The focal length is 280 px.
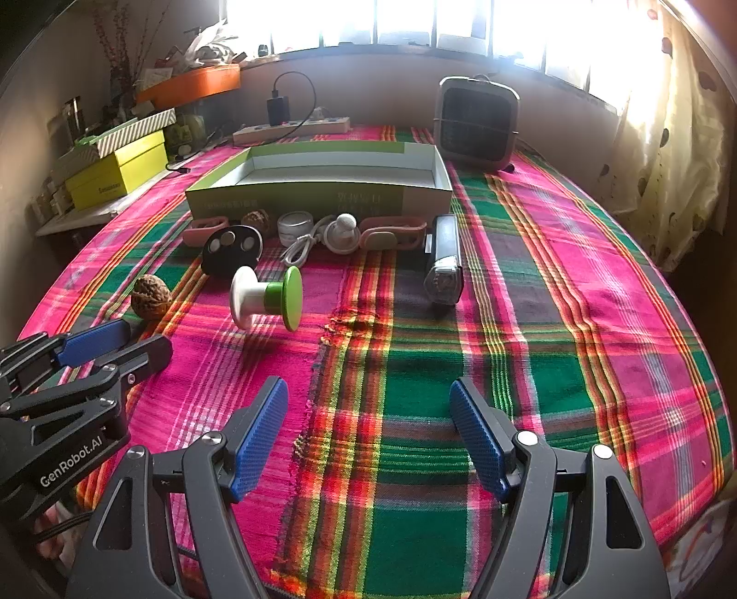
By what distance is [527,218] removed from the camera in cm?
24.5

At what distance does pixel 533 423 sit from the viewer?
10.8 cm

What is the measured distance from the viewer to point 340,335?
0.145 meters

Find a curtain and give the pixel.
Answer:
(668, 138)

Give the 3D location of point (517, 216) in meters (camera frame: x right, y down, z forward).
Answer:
(0.153, -0.093, 0.246)

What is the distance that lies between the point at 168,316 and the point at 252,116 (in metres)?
0.712

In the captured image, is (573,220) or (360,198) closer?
(360,198)

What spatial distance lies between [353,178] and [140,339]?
0.854 feet

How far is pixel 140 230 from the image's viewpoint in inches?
9.75

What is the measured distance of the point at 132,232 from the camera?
246 mm

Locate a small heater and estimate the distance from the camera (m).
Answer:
(476, 122), 0.298 m

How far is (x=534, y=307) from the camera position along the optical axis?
0.160 meters

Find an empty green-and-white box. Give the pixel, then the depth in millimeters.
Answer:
(322, 184), 200 millimeters

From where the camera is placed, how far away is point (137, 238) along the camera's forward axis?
235 mm

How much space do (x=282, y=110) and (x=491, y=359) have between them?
609 mm

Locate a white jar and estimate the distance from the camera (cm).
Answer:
[295, 226], 19.1 cm

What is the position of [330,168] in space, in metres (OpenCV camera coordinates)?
(-0.044, -0.171, 0.314)

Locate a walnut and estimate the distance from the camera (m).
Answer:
(151, 296), 0.140 m

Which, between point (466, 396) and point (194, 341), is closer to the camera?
point (466, 396)

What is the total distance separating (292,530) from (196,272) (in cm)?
18.2

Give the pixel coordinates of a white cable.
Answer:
(301,249)

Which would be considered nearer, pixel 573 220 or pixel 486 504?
pixel 486 504

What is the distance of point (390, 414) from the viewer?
0.380ft
